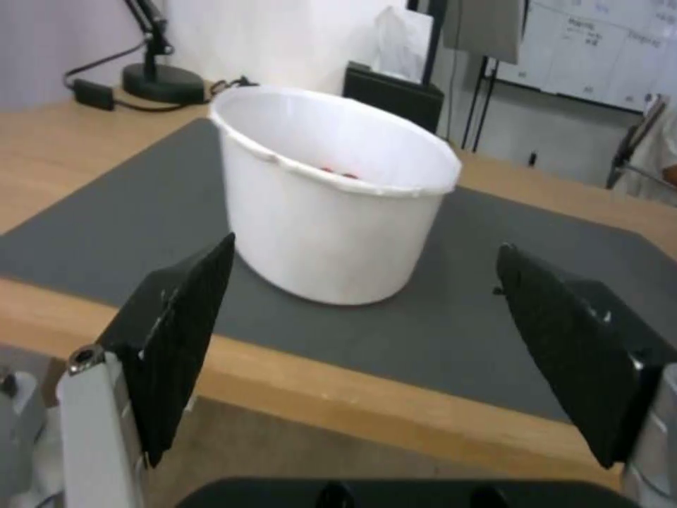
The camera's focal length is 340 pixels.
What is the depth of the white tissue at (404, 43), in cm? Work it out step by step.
Real span ≈ 10.2 cm
Edge pixels: (377, 38), (427, 49)
Span in the image = √((427 - 377)² + (49 - 38)²) = 51 px
Depth = focal length × real span / span in the image = 340 × 10.2 / 51 = 68.0 cm
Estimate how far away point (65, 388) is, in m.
0.069
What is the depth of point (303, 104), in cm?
41.0
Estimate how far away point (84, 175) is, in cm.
37.1
